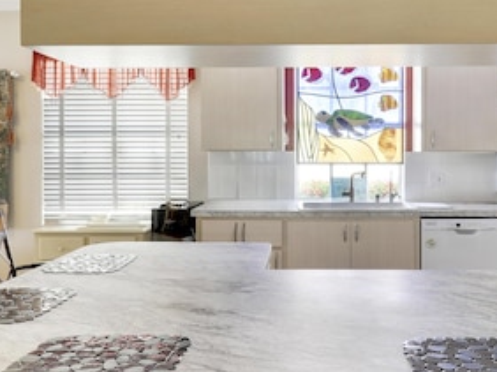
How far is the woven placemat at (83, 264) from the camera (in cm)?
195.6
